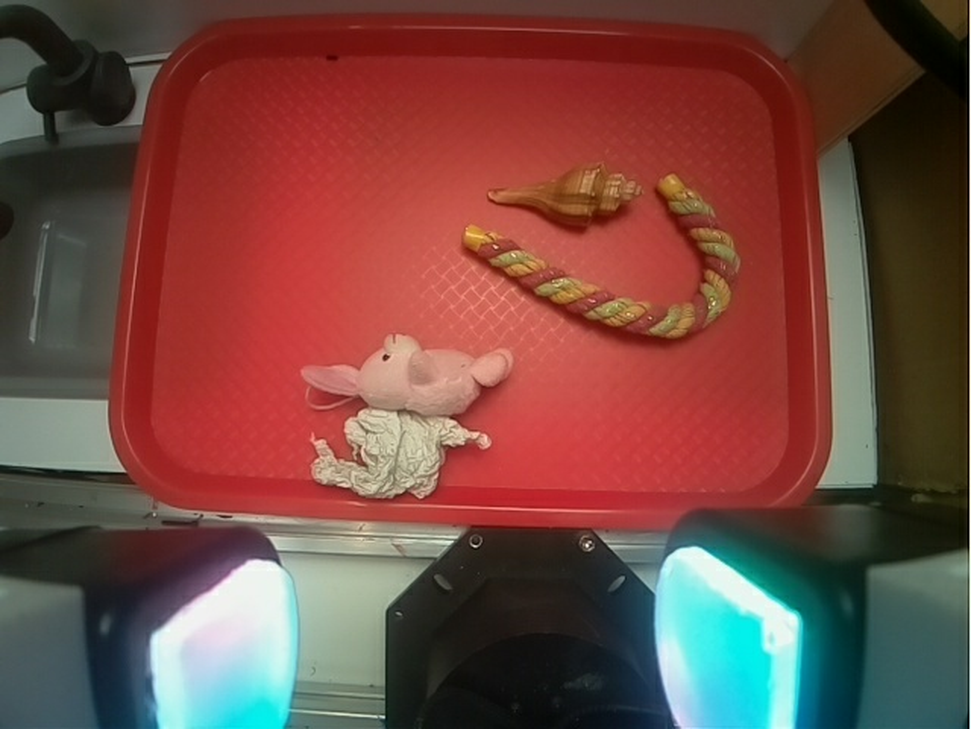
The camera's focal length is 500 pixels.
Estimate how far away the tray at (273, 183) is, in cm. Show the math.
Physical size ~ 42.7 cm
Edge pixels: (124, 264), (821, 280)
Size in the image = sqrt((821 - 124)**2 + (280 - 264)**2) = 697 px
Distance from the camera = focal length * physical size / size in the image = 500 * 42.7 / 697 = 30.6 cm
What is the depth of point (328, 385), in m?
0.267
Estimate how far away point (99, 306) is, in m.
0.319
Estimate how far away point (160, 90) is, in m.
0.315
